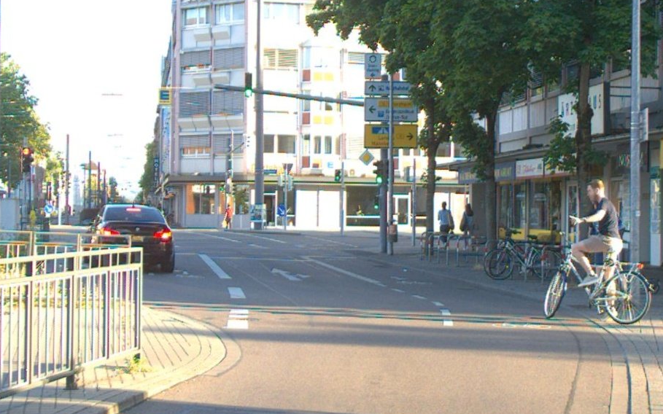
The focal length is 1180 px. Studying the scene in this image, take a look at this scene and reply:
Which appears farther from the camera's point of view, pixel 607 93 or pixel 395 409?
pixel 607 93

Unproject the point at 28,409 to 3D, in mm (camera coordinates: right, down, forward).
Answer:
(-2007, 1283, 7795)

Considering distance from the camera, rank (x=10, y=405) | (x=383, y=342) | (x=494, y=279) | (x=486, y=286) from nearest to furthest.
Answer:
(x=10, y=405) < (x=383, y=342) < (x=486, y=286) < (x=494, y=279)

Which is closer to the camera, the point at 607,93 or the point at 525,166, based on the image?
the point at 607,93

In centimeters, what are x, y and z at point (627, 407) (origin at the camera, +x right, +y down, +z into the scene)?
(227, 147, 904)

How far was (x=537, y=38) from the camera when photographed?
69.3 ft

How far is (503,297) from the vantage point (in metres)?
22.0

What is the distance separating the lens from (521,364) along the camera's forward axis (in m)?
11.4

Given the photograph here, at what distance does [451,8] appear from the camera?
22266mm

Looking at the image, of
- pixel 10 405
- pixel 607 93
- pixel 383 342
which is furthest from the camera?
pixel 607 93

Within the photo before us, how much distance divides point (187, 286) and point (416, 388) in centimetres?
1335

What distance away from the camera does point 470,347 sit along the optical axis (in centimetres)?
1267

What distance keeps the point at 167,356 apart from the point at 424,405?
3109 millimetres

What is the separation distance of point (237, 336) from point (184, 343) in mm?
1240

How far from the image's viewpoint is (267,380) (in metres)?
9.78

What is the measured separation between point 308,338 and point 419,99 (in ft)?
82.6

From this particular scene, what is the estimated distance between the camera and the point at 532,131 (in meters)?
40.8

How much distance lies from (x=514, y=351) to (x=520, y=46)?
985cm

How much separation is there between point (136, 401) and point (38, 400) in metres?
0.71

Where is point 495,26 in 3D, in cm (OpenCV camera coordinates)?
(301, -315, 2153)

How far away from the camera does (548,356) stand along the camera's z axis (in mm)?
12004

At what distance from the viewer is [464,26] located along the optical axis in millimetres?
21364

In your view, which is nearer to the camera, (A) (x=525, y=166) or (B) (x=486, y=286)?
(B) (x=486, y=286)
